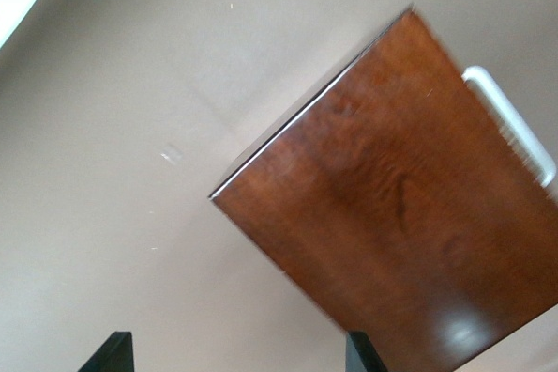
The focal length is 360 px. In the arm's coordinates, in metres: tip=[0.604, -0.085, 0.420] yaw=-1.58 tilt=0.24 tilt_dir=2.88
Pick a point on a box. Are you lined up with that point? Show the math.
Box: pixel (399, 235)
Going straight down, the gripper lands at: (263, 203)
Offset right in the picture ≈ 0.140 m
Offset up in the picture ≈ -0.034 m
Picture right, in the arm's axes = (cos(yaw), sin(yaw)) = (cos(-1.58), sin(-1.58)) = (-0.009, -1.000)
Picture up, in the arm's axes = (-sin(yaw), cos(yaw)) = (1.000, -0.009)
Move = offset right × picture right + offset up × picture up = 0.140 × (-0.009, -1.000) + (-0.034) × (1.000, -0.009) = (-0.035, -0.140) m
Target = tip + move = (0.604, -0.085) + (-0.035, -0.140) = (0.569, -0.225) m
Length of the move = √((-0.035)² + (-0.140)²) = 0.144 m
Lined up (within 0.02 m)? 0.144 ≥ 0.02, so no
